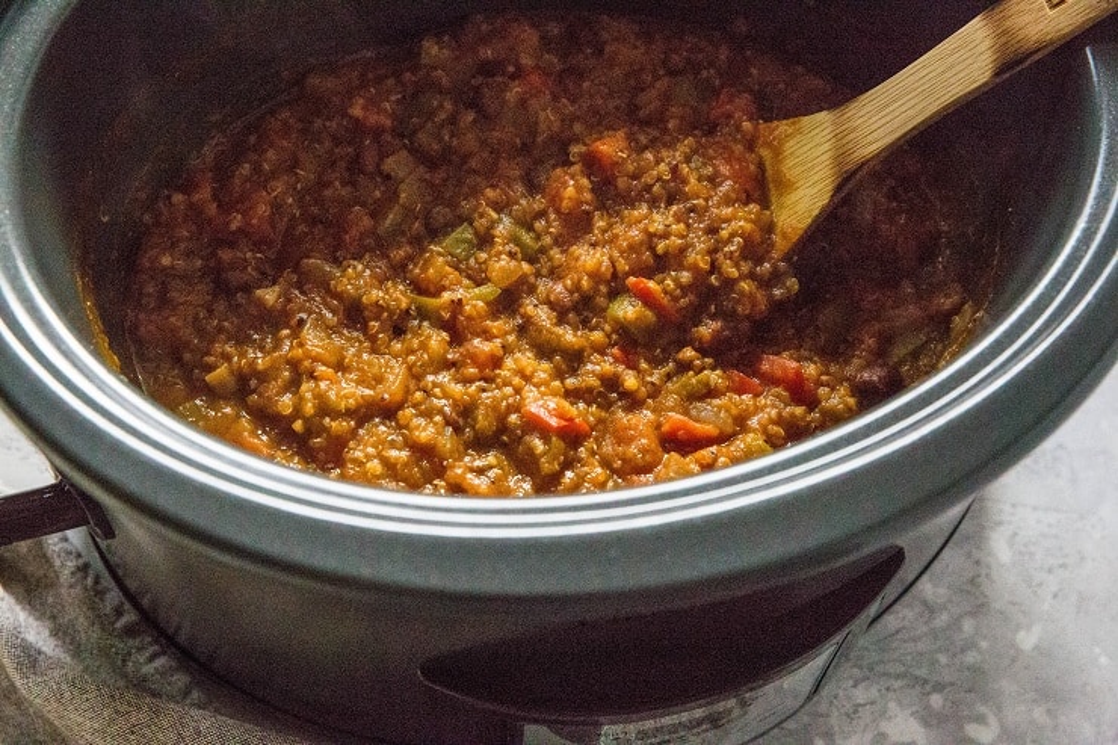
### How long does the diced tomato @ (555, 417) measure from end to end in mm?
Roughly 19 mm.

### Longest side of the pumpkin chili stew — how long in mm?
Around 257 mm, longest side.

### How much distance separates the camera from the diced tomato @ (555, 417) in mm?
Estimated at 503 mm.

